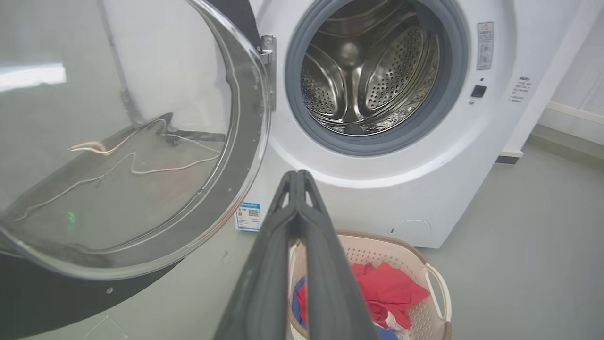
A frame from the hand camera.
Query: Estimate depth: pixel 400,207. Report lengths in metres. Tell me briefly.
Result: The z-distance from the camera to pixel 400,207 is 0.589 metres.
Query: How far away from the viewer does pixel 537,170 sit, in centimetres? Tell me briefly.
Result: Along the camera's viewing axis, pixel 537,170 is 110.2 centimetres out.
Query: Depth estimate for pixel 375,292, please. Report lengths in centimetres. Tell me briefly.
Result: Seen from the camera, pixel 375,292 lies at a depth of 48.0 centimetres.
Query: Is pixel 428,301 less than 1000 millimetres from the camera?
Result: yep
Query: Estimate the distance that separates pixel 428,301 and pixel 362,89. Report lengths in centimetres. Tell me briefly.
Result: Pixel 428,301 and pixel 362,89 sit about 66.4 centimetres from each other.
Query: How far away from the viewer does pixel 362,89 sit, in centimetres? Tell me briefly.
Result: Pixel 362,89 has a depth from the camera of 82.6 centimetres.
